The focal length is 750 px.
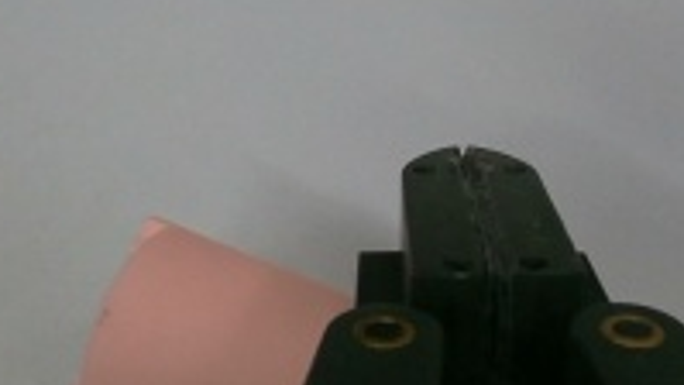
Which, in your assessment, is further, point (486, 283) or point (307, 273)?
point (307, 273)

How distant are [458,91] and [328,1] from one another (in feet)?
0.113

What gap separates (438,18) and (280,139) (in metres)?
0.040

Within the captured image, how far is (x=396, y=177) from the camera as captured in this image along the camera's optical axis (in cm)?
13.8

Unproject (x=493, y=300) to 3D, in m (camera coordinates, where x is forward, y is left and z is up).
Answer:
(0.077, -0.016, -0.011)

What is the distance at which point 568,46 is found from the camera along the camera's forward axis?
14.3 centimetres

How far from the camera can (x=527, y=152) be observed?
0.136 meters

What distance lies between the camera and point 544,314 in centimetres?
7.6

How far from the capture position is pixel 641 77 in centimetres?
13.9

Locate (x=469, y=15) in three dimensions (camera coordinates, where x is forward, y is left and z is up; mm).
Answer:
(149, -26, 36)

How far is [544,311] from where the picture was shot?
7.6 centimetres

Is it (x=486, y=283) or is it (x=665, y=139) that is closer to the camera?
(x=486, y=283)

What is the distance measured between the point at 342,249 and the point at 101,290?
0.143ft

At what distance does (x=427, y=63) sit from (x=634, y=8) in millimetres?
43

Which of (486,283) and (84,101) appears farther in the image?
(84,101)

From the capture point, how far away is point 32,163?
15.0cm

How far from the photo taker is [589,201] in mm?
131

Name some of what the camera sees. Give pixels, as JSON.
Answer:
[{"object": "tube", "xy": [204, 348]}]
